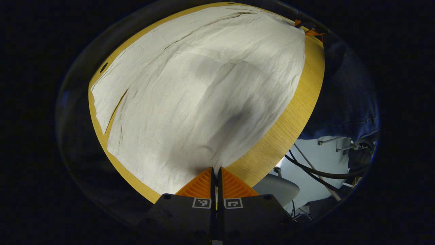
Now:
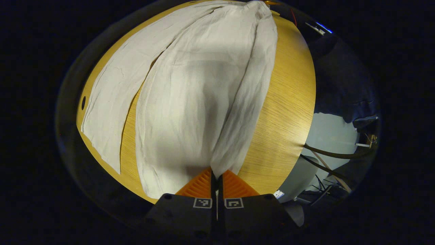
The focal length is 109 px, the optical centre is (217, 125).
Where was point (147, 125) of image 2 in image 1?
[140, 97]
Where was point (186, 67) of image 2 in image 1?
[189, 58]
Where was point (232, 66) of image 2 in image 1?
[227, 64]
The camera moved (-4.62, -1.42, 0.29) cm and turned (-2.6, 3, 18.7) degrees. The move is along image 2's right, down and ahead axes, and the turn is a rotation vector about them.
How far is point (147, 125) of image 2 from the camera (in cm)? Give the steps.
In image 1: (140, 97)
Lens distortion: too large to triangulate
Depth by eye ≈ 13.3 cm
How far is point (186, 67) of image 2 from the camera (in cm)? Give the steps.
In image 1: (189, 58)
Lens distortion: too large to triangulate
Depth by eye ≈ 12.6 cm
